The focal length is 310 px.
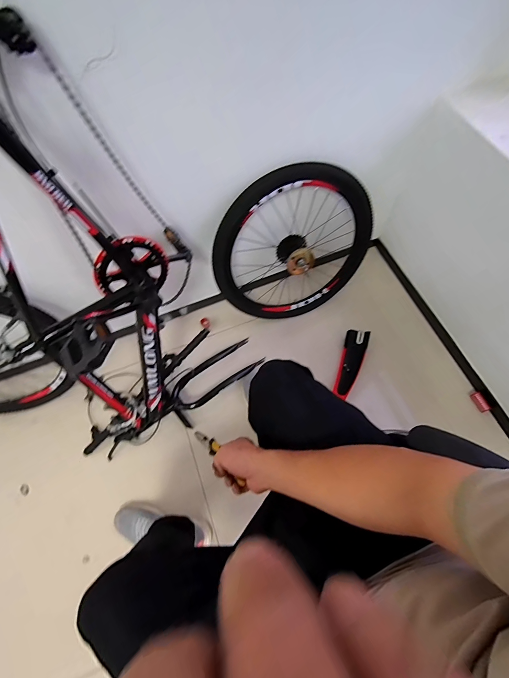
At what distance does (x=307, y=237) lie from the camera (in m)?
1.015

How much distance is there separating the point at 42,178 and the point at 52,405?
89.3cm

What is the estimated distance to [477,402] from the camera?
1.009m

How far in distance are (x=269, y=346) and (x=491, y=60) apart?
976 millimetres

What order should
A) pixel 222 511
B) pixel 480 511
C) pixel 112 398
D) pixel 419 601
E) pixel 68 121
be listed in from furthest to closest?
pixel 222 511
pixel 112 398
pixel 68 121
pixel 419 601
pixel 480 511

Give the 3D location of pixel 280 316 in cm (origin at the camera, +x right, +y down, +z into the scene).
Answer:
(9.8, -8.6, 118.4)

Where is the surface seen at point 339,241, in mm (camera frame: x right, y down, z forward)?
(282, -324, 1042)

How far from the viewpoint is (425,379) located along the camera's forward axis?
1.077 meters

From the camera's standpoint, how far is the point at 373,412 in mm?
1072

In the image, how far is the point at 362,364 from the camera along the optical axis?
3.637 ft

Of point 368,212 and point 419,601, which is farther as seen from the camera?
point 368,212

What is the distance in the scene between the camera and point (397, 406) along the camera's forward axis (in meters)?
1.068

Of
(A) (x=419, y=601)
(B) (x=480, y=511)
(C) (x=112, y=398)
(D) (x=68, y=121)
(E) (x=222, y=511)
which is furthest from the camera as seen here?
(E) (x=222, y=511)

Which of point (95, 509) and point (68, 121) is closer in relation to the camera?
point (68, 121)

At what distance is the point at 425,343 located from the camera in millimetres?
1107

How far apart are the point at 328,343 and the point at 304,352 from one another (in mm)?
95

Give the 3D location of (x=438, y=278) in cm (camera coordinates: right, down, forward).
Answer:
(61.3, -20.3, 104.7)

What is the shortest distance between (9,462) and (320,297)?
1209 mm

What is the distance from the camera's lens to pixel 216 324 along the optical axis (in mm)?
1203

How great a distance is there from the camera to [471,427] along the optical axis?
1.001m

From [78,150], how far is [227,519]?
996mm

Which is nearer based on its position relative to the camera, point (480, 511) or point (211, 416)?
point (480, 511)

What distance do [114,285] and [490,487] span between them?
725 millimetres
